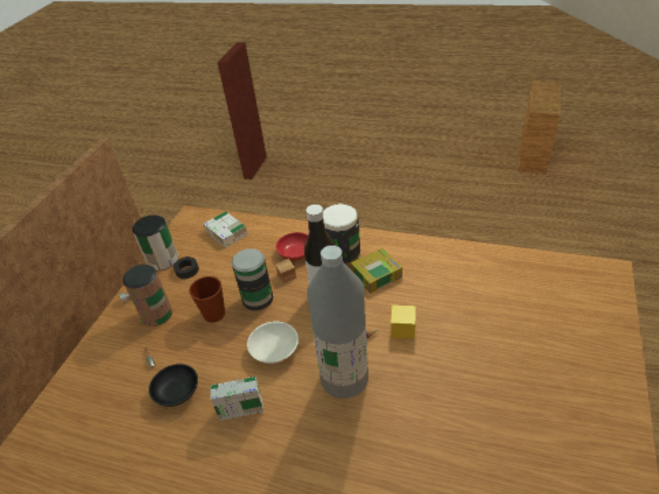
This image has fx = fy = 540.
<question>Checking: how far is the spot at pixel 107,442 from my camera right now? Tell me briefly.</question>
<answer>91.6 cm or so.</answer>
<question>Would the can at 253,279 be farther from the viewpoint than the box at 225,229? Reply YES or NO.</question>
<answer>NO</answer>
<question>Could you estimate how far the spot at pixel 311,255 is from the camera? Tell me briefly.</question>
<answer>Approximately 102.3 cm.</answer>
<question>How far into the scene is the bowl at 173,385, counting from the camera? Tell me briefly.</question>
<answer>Roughly 99.0 cm.</answer>
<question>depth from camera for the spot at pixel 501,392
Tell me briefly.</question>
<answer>Roughly 93.1 cm from the viewpoint.</answer>
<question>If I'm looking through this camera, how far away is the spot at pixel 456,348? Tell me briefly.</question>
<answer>Maybe 100.8 cm.</answer>
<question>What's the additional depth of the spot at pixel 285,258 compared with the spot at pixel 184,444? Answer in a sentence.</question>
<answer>The spot at pixel 285,258 sits 30.4 cm further back.</answer>
